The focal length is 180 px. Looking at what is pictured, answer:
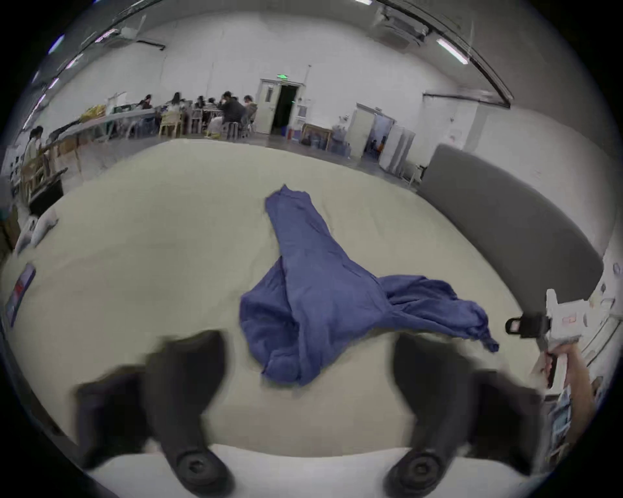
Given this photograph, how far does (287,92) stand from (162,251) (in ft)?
24.642

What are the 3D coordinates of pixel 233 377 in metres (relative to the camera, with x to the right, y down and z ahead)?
(-0.083, 0.136, 0.154)

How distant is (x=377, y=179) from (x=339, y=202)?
2.641ft

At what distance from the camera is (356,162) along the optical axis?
18.576 ft

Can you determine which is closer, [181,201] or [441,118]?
[181,201]

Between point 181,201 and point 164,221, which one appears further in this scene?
point 181,201

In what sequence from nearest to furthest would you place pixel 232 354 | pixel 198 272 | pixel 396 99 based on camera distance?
pixel 232 354, pixel 198 272, pixel 396 99

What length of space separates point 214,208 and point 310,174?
0.519 m

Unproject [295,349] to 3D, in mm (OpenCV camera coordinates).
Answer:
(-19, 113, 190)

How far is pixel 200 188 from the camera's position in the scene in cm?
44.2

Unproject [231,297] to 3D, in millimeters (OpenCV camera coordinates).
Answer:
(-110, 65, 232)

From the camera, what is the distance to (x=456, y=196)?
3.168 feet

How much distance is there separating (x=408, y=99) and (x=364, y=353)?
8667 millimetres

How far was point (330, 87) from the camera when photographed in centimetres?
489.5

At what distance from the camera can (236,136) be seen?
13.490ft

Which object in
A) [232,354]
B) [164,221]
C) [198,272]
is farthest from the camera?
[164,221]

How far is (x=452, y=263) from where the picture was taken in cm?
52.4

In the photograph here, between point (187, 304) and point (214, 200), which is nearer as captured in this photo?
point (187, 304)

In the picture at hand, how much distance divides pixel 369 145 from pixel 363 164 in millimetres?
1693

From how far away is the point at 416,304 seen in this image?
0.275 metres

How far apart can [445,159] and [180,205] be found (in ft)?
5.216

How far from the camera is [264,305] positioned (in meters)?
0.218

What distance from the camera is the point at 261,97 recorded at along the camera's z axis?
4.979m
